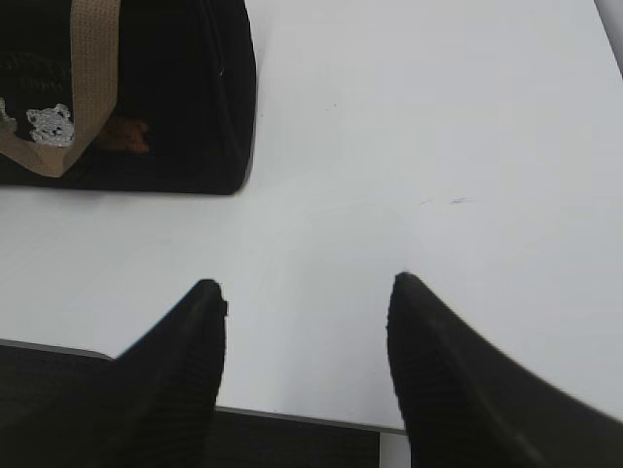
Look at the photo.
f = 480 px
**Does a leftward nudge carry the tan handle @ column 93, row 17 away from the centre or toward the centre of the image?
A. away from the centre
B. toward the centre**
A. away from the centre

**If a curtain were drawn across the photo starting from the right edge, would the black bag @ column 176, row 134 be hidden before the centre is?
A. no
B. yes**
A. no

